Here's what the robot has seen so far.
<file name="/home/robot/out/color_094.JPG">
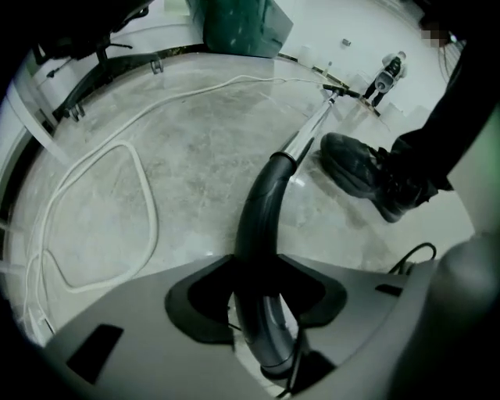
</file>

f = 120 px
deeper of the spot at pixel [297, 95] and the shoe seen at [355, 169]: the spot at pixel [297, 95]
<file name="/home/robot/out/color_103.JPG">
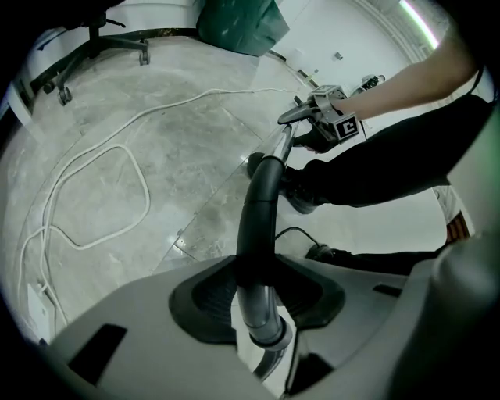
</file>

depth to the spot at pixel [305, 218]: 39.2 cm
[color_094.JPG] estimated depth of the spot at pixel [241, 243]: 9.6 cm
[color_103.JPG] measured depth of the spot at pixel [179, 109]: 27.1 cm
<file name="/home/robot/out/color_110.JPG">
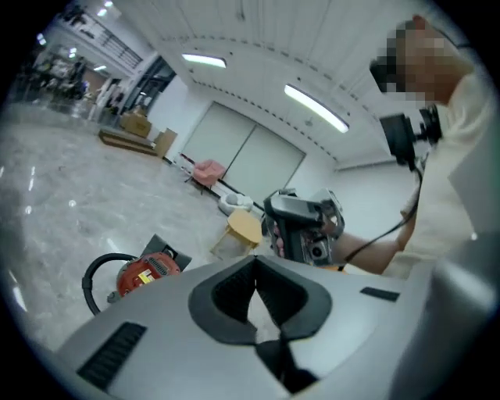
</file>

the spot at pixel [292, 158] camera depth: 334.6 cm
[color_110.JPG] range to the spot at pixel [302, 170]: 329.9 cm
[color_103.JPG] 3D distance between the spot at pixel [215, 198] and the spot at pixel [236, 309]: 25.3 cm
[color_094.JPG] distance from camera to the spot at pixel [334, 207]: 15.2 cm
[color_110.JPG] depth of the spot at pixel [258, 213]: 348.7 cm
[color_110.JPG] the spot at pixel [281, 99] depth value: 218.3 cm
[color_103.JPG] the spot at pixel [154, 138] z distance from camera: 22.1 cm
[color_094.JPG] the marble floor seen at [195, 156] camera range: 13.7 cm
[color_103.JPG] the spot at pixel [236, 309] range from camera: 20.2 cm
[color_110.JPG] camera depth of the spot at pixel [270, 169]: 341.2 cm
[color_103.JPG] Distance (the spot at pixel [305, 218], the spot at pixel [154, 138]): 51.0 cm
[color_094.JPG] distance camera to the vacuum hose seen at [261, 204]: 10.0 cm
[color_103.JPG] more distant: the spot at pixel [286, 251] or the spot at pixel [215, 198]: the spot at pixel [286, 251]
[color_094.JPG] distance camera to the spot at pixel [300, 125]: 22.1 cm
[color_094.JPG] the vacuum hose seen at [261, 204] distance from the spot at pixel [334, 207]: 12.4 cm
